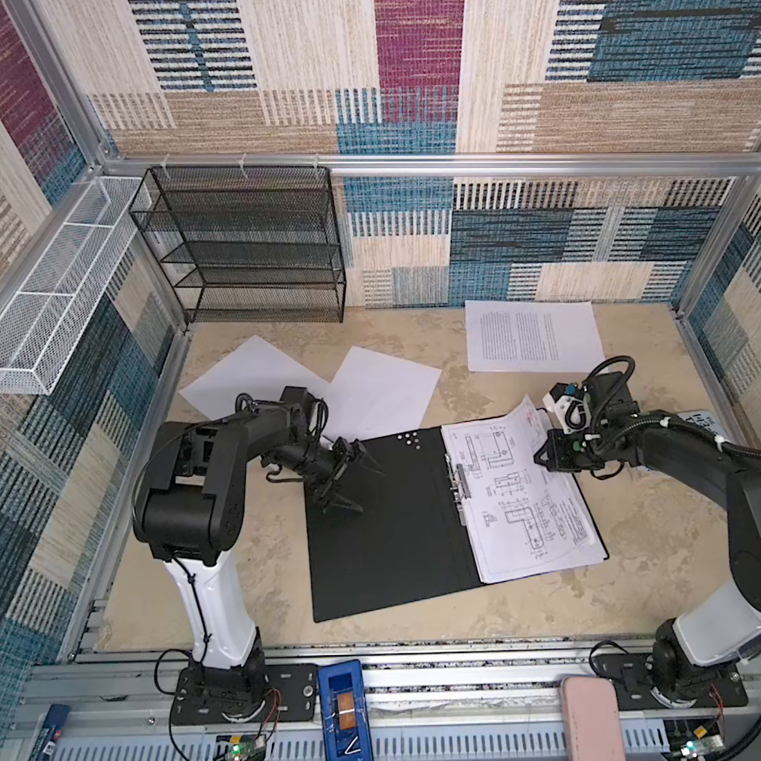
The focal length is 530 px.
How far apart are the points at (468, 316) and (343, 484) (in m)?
0.532
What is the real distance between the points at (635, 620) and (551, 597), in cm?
12.9
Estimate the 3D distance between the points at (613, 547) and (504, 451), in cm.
24.4
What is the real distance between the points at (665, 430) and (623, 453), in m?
0.080
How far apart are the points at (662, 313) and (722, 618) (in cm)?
80.8
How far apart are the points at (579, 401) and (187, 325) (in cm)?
90.8
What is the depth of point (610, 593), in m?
0.836
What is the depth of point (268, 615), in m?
0.820
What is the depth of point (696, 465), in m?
0.579
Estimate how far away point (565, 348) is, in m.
1.158
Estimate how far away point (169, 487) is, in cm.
53.1
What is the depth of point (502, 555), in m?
0.870
